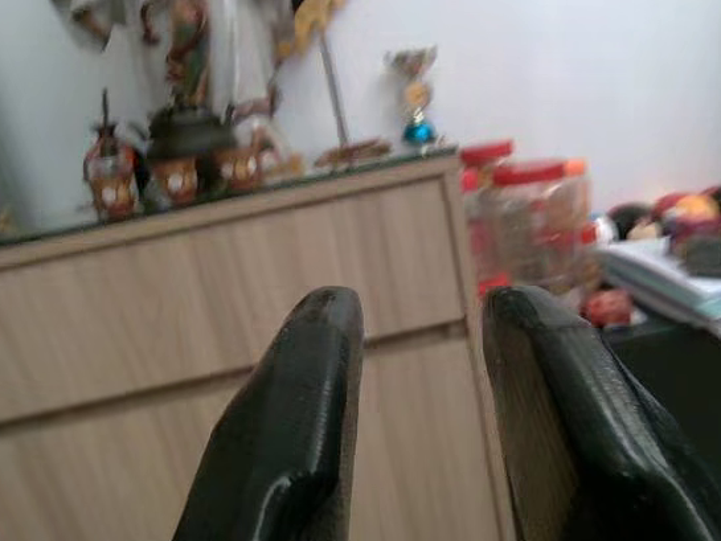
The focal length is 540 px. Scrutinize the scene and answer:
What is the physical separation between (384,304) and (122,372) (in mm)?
275

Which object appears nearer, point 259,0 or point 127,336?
point 127,336

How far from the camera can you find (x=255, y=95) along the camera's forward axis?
31.91 inches

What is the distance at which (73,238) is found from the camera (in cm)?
51.7

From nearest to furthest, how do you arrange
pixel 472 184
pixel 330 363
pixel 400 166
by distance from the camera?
pixel 330 363, pixel 400 166, pixel 472 184

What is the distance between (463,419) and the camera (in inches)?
23.47

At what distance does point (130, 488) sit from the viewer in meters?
0.594

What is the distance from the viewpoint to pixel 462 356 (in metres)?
0.576

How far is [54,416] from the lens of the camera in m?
0.565

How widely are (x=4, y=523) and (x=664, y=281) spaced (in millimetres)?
924

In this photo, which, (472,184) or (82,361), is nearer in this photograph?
(82,361)

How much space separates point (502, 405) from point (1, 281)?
56.1 centimetres

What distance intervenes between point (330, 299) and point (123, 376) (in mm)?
534

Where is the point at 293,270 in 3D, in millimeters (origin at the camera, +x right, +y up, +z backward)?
(-67, 0, -538)

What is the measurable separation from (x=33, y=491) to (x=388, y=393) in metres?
0.389

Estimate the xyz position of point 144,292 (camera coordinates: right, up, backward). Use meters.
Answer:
(-0.210, -0.022, -0.534)

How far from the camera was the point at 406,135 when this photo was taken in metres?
1.054

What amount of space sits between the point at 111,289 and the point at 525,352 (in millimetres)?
527

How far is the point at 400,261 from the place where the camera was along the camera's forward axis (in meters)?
0.544

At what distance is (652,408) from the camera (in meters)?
0.061

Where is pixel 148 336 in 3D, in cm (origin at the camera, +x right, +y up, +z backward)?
(-21.1, -6.6, -54.7)

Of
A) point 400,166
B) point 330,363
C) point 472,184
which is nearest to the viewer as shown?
point 330,363

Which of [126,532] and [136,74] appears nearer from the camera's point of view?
[126,532]
